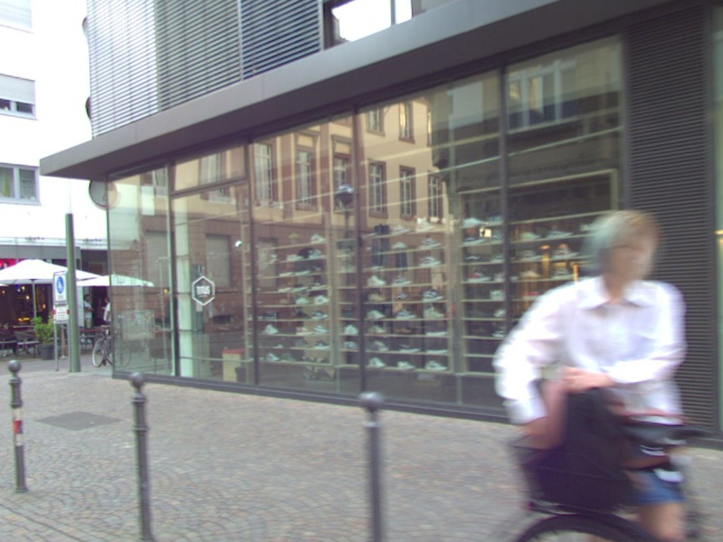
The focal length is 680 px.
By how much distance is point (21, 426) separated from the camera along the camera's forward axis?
26.8ft

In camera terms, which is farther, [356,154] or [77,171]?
[77,171]

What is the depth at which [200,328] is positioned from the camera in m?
11.1

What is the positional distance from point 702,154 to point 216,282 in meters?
8.51

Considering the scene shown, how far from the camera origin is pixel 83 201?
23.9 m

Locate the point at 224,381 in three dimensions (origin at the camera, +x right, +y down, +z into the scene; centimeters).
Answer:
(-218, 170, 1049)

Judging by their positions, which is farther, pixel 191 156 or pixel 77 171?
pixel 77 171

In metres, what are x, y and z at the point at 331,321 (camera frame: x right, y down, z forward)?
(-0.42, 0.66, 9.01)

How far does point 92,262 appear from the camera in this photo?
2538 centimetres

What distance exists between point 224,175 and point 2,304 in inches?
717

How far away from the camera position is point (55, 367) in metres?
16.8

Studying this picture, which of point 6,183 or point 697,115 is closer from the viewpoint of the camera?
point 697,115

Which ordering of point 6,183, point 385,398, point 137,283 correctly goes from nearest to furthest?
point 385,398 < point 6,183 < point 137,283

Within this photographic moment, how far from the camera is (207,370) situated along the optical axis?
1174cm

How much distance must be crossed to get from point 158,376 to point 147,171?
352 cm

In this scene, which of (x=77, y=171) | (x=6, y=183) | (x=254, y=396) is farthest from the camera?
(x=6, y=183)

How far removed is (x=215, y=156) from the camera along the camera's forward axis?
10946 millimetres

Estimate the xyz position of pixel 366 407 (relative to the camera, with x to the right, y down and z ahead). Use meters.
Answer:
(0.04, 1.64, 8.32)

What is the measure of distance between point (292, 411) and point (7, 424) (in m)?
3.68

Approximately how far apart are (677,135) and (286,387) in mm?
5858

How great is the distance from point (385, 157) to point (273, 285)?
234cm

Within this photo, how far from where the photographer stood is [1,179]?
22.4m

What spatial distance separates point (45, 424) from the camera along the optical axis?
824 cm
